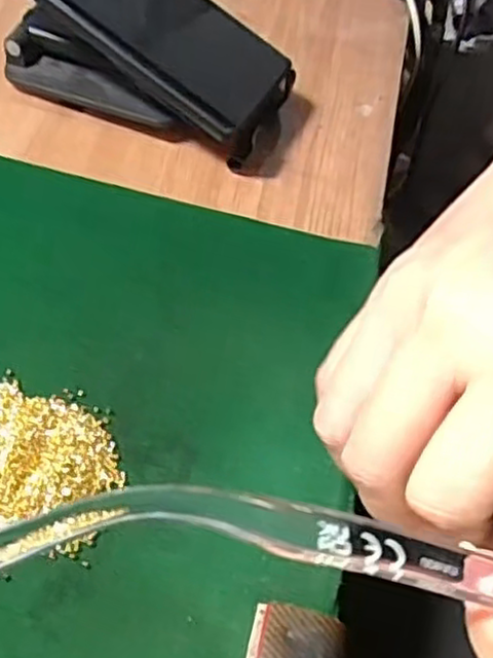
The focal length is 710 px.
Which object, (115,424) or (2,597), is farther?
(115,424)

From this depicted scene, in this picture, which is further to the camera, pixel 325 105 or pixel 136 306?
pixel 325 105

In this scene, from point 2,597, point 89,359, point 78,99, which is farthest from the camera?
point 78,99

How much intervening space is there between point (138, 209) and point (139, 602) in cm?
20.8

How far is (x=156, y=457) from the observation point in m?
0.303

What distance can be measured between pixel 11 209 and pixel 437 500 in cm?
28.4

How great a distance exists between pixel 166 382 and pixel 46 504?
0.082 meters

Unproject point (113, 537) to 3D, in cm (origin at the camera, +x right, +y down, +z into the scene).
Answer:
(-5.4, 8.4, 27.7)

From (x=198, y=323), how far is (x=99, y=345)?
0.049 meters

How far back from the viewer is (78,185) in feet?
1.274

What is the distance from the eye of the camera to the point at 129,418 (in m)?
0.312

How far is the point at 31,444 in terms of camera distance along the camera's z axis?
0.935 feet

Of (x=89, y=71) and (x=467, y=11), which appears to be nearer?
(x=89, y=71)

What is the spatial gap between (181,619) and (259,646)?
0.031 metres

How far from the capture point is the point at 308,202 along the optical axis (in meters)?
0.409

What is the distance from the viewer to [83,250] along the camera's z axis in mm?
366

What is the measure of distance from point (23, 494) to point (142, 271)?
135 millimetres

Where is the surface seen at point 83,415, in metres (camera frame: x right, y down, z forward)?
(-0.072, 0.038, 0.306)

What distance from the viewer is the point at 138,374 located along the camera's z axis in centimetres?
32.8

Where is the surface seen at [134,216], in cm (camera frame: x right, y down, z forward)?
(-6.0, -5.7, 38.1)

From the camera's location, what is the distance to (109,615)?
10.23 inches

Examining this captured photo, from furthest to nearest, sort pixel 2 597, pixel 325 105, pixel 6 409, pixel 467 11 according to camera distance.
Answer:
1. pixel 467 11
2. pixel 325 105
3. pixel 6 409
4. pixel 2 597

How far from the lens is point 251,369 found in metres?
0.338
